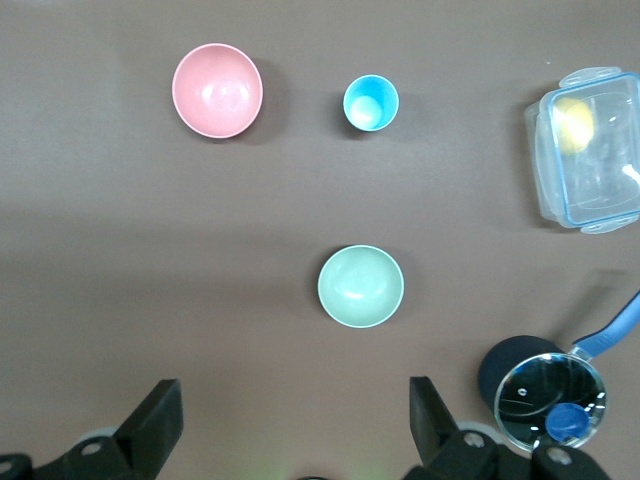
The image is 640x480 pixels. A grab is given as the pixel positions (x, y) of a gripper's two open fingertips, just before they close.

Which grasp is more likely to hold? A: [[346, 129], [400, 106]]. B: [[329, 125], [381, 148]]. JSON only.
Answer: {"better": "A", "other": "slips"}

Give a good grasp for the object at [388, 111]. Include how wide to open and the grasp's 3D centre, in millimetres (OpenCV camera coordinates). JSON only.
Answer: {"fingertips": [[343, 91], [395, 117]], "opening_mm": 90, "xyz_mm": [73, -212, 600]}

